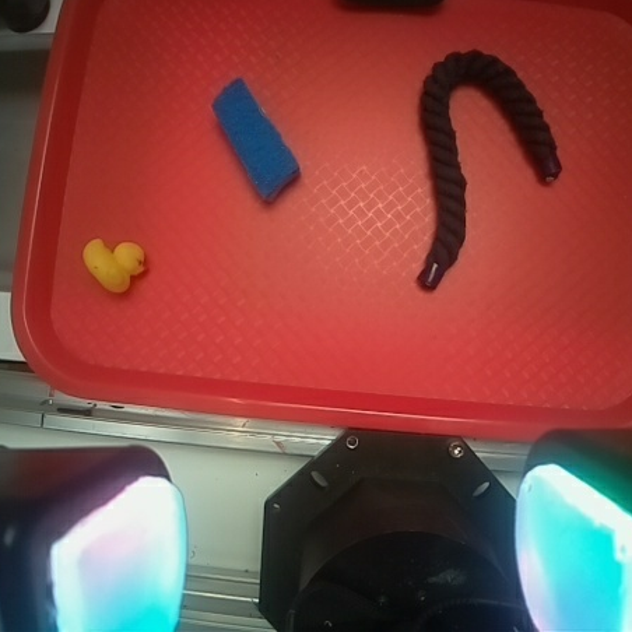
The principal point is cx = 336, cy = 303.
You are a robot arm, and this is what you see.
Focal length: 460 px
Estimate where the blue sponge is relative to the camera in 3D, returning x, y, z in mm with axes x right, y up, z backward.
(-47, 96, -270)
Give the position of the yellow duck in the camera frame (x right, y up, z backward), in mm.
(-130, 21, -266)
